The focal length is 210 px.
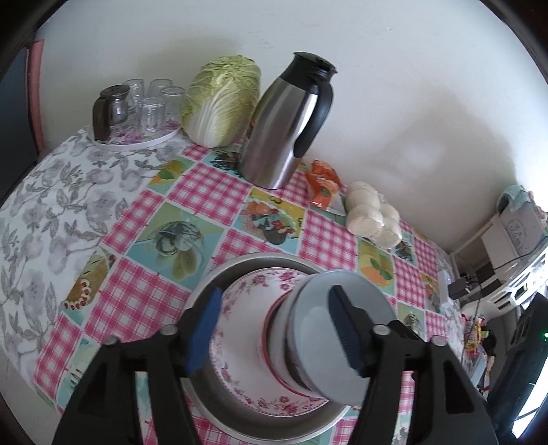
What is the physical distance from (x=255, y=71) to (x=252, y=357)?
44.5 centimetres

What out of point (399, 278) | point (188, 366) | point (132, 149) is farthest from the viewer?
point (399, 278)

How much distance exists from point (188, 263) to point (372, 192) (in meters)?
0.408

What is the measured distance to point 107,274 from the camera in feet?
0.706

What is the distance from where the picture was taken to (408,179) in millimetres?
523

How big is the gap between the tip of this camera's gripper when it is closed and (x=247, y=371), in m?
0.130

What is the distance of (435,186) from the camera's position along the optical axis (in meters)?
0.506

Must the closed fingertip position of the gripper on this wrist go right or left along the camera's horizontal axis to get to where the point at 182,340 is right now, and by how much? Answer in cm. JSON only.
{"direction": "left", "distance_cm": 3.6}

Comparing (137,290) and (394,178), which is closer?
(137,290)

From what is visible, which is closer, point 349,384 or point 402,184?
point 349,384

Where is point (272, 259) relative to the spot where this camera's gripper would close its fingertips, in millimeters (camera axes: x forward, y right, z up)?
(129, 0, 4)

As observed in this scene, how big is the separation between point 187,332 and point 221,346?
0.141m

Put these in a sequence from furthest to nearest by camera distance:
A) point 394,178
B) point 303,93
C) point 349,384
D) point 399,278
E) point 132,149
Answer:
point 394,178
point 399,278
point 132,149
point 303,93
point 349,384

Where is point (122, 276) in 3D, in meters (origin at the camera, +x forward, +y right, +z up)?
(0.224, -0.200, -0.054)

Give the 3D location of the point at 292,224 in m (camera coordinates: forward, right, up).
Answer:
(0.387, 0.035, 0.021)

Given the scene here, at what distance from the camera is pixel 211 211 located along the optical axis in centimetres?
33.7

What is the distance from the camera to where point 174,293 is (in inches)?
9.62

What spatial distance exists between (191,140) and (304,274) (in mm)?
365

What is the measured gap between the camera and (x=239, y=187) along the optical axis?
1.298 feet

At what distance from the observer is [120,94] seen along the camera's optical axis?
287mm

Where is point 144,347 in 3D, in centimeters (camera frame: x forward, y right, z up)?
(6.3, -5.1, -4.4)

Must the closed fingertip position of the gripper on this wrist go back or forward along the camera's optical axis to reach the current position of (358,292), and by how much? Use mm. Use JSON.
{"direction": "forward", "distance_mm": 45}

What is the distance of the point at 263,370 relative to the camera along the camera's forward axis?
0.201m

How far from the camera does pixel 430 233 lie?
0.635m

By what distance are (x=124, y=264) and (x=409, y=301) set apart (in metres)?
0.548

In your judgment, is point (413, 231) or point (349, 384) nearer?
point (349, 384)

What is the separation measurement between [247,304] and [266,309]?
0.026 m
